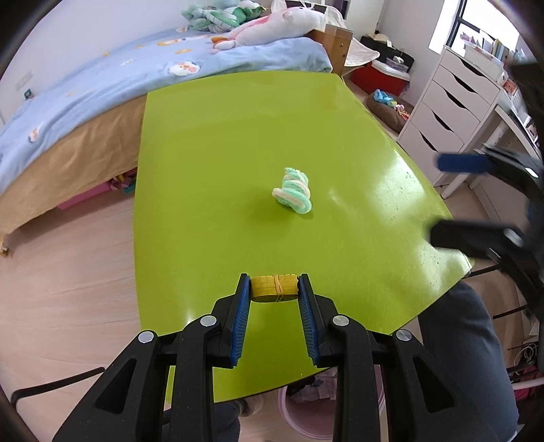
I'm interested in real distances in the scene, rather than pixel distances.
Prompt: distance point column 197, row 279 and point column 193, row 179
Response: 12.2 centimeters.

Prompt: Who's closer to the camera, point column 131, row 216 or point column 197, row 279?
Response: Point column 197, row 279.

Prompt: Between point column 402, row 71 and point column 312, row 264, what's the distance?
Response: 175.3 centimeters.

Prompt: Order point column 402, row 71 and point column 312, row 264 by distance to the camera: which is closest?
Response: Point column 312, row 264.

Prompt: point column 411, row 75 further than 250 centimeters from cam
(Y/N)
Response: N.

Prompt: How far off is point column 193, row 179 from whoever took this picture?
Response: 23.5 centimeters.

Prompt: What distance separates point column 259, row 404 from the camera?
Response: 38.3 centimeters.

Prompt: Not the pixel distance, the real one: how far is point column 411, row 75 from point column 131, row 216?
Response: 203.8 centimeters.

